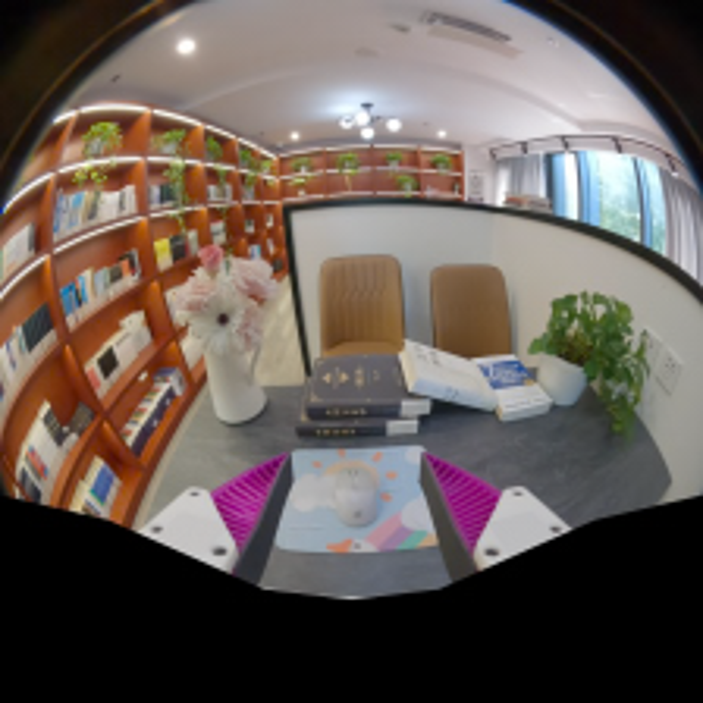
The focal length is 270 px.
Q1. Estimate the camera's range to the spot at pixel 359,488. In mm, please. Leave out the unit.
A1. 385

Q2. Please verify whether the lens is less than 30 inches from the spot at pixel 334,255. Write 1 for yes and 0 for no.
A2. 0

